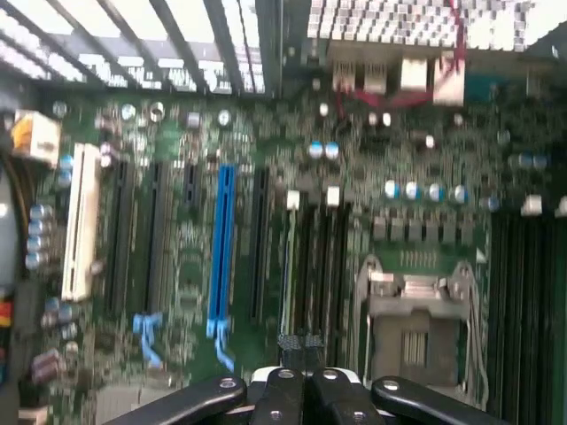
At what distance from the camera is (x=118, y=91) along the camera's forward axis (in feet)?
0.694

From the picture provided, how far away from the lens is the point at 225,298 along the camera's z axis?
201mm

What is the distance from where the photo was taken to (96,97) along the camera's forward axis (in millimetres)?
211

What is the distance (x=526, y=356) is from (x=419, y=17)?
19.7cm

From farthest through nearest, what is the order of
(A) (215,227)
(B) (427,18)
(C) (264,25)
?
(A) (215,227) > (B) (427,18) > (C) (264,25)

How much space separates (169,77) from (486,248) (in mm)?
210

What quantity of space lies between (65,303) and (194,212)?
0.298ft

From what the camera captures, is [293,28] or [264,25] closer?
[264,25]

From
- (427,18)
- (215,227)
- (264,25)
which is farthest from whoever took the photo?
(215,227)

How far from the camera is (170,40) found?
15.2cm

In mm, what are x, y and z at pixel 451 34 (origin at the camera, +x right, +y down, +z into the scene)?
(82, -88, 167)

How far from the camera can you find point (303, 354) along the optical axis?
0.123 metres

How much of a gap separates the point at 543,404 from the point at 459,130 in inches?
6.64

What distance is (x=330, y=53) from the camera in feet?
0.620

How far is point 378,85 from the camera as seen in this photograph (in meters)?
0.197

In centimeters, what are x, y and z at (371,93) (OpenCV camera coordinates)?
(5.1, -7.1, 19.9)

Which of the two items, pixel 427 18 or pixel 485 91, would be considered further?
pixel 485 91

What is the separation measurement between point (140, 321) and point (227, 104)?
13.6 centimetres

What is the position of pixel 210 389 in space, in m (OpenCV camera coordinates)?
(-0.018, 0.043, 0.086)

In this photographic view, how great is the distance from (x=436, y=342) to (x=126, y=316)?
184 mm

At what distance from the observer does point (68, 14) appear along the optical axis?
0.137 meters

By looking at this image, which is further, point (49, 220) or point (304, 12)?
point (49, 220)

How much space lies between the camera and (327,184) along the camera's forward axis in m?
0.208
